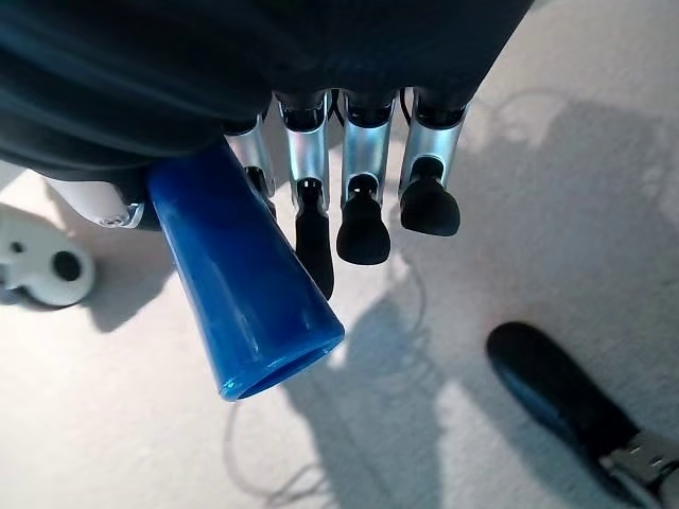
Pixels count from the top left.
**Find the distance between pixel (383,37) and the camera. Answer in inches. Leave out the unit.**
2.4

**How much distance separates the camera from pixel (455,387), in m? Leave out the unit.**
0.392

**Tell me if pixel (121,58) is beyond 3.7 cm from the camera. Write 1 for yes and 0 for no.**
1

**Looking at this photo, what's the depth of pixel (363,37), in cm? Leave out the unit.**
6.2

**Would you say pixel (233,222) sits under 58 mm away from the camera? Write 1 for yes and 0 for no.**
0

